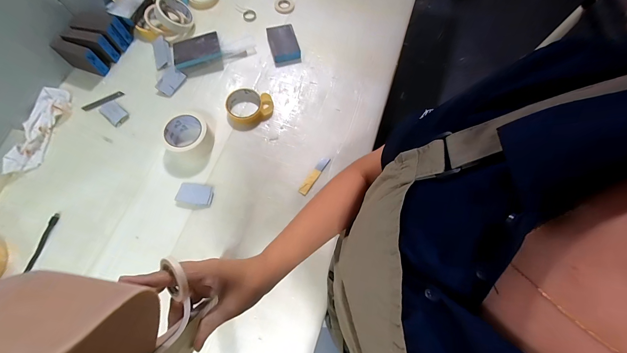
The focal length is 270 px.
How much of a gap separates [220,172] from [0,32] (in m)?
0.53

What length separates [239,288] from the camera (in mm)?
290

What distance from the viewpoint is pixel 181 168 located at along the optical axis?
0.60 m

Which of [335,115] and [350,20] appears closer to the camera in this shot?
[335,115]

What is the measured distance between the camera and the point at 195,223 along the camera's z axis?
55.7cm

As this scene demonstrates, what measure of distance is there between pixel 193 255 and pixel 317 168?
12.28 inches

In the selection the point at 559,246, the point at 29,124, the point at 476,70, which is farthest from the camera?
the point at 476,70

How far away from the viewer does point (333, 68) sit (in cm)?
68.7

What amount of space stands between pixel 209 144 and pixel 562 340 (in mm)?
634

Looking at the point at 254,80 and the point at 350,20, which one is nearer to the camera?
the point at 254,80

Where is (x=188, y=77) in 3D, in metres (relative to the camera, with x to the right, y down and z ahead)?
(-0.317, -0.250, 0.675)

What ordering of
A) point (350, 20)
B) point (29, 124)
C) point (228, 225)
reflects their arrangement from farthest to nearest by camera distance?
point (350, 20) > point (29, 124) > point (228, 225)

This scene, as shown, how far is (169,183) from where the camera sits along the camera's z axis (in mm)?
587

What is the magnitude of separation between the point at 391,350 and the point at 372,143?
48.7cm

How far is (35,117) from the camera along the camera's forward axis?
2.022ft

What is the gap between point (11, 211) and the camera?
551 millimetres

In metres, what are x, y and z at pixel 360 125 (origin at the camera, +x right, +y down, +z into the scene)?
(0.114, -0.124, 0.643)

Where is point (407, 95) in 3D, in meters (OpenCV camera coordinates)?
(0.523, -0.446, 1.476)

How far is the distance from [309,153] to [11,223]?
24.66 inches

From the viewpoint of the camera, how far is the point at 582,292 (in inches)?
5.16

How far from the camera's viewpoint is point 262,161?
0.60m

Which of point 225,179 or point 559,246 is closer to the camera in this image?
point 559,246

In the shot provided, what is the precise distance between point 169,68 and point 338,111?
0.44 metres
